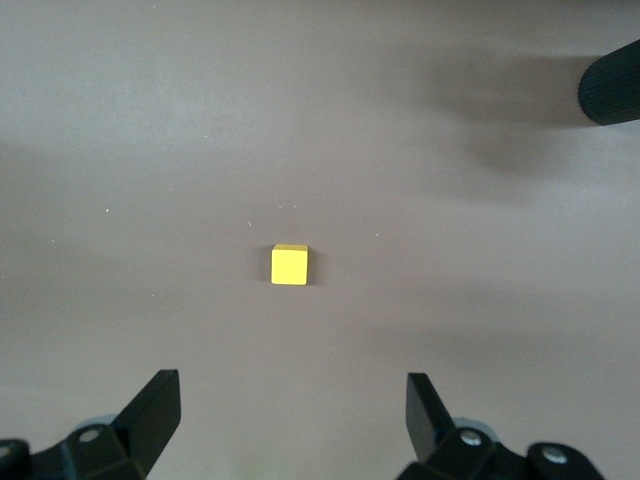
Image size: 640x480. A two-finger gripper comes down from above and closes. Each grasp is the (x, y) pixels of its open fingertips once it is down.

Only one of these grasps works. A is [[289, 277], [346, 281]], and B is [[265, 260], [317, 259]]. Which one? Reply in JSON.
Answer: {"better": "B", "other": "finger_hits_object"}

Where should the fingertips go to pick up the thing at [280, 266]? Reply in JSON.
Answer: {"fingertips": [[268, 262], [314, 262]]}

